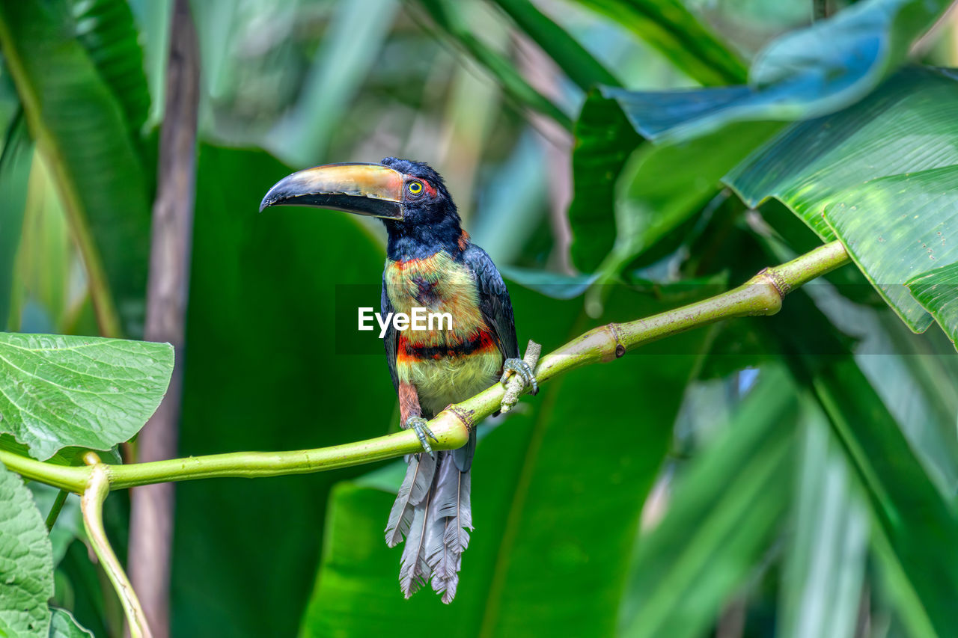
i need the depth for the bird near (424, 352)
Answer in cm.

84.5cm

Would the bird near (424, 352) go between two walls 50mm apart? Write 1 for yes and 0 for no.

0

